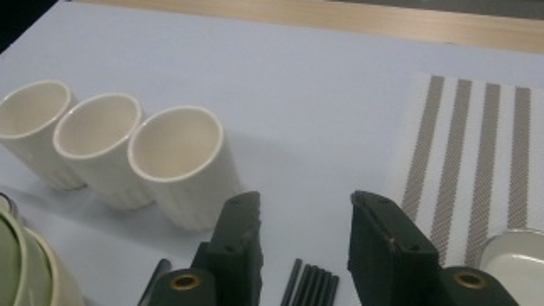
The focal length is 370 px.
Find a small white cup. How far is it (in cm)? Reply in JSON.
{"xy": [179, 154], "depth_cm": 26.7}
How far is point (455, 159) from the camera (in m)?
0.275
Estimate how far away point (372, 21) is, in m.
0.415
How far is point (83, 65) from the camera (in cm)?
42.0
